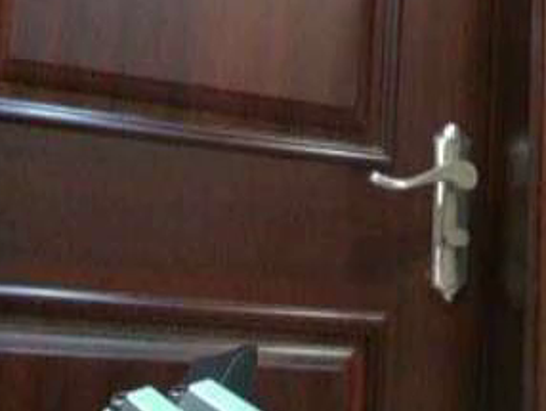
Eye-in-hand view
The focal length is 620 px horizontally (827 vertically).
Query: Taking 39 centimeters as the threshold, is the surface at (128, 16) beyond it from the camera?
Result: yes
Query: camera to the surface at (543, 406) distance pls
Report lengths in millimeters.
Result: roughly 575 millimeters
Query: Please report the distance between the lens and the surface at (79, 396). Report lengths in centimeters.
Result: roughly 65.1 centimeters
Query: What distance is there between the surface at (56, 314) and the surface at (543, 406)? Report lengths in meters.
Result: roughly 0.480 meters
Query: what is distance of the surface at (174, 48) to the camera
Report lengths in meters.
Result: roughly 0.671 meters
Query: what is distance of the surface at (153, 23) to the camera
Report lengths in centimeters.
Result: roughly 67.0 centimeters
